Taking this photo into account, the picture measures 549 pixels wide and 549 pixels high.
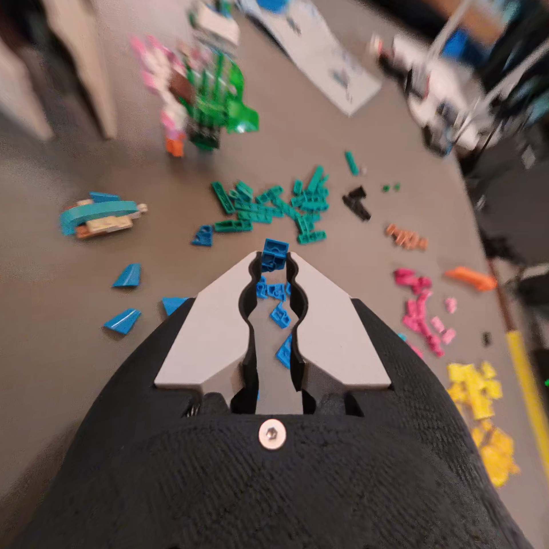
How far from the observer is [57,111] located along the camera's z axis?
0.589 ft

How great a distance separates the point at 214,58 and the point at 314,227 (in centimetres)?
14.9

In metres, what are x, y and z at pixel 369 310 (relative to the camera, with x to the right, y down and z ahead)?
(0.037, 0.014, 0.090)

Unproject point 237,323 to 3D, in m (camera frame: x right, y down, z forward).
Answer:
(-0.013, 0.018, 0.084)

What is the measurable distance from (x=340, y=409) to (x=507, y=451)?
0.308m

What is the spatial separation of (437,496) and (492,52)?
0.872m

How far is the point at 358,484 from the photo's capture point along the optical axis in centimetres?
4.3

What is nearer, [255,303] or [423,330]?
[255,303]

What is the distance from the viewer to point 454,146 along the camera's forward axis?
0.425m

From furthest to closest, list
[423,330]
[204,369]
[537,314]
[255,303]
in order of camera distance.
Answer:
[537,314] > [423,330] > [255,303] > [204,369]

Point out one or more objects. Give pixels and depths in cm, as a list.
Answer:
- grey table (89, 341): 14.2 cm
- booklet (320, 53): 33.8 cm

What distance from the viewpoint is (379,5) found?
19.42 inches

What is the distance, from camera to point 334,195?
0.261 m

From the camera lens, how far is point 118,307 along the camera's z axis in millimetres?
153

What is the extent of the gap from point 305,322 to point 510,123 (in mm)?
792

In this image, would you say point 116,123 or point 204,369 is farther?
point 116,123

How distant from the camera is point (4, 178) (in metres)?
0.153

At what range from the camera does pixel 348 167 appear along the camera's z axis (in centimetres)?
28.5
